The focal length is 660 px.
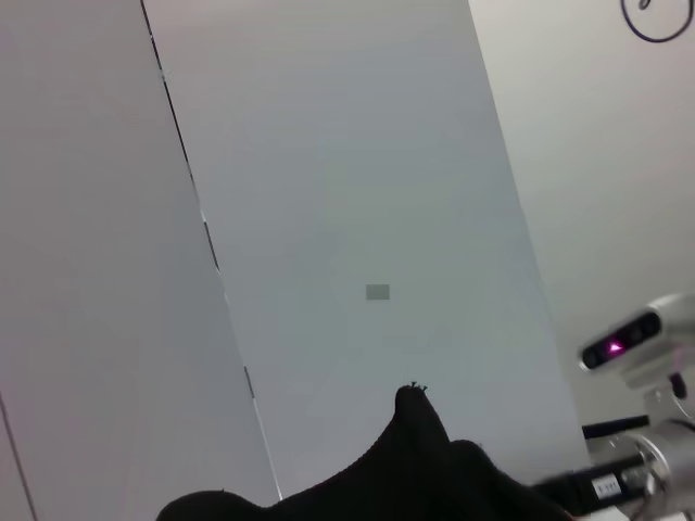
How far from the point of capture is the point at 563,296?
1670 mm

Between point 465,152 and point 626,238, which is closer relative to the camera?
point 465,152

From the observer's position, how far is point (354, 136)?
0.872m

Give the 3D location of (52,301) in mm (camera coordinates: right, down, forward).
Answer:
(-259, 34, 601)

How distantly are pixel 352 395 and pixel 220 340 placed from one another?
19.2cm

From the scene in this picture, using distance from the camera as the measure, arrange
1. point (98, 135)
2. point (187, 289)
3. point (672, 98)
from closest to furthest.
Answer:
1. point (98, 135)
2. point (187, 289)
3. point (672, 98)

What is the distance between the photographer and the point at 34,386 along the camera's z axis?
556 mm

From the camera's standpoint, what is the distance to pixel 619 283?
5.337ft

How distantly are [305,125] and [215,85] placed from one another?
0.137m

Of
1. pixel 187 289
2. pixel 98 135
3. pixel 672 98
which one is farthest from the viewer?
pixel 672 98

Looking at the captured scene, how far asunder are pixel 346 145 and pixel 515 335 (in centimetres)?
33.1

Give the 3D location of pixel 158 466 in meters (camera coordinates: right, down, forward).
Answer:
(-0.188, 0.210, 0.689)

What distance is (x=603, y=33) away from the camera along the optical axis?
1.618 m

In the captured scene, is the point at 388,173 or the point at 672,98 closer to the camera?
the point at 388,173

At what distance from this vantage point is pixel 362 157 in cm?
87.2

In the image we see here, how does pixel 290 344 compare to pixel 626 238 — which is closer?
pixel 290 344

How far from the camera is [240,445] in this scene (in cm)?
86.2

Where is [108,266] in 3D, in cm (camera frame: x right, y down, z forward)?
(-24.1, 0.3, 69.0)

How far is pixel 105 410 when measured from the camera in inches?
24.93

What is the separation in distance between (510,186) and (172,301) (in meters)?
0.445

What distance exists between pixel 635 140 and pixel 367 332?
1.039m

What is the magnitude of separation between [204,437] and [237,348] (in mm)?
157

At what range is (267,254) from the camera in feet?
2.960
